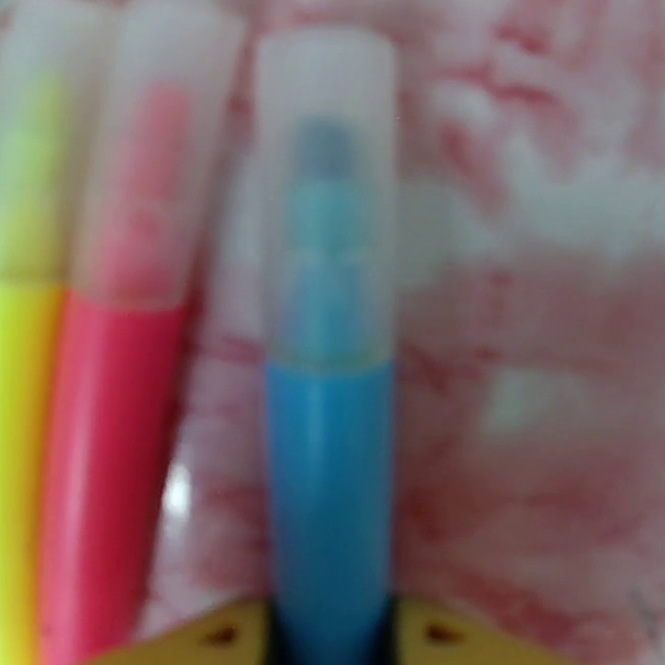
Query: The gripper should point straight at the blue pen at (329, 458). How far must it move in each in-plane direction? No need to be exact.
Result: Translate 0.00 meters to the left and 0.04 meters up.
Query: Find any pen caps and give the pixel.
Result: (163, 140)
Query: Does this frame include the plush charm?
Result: no
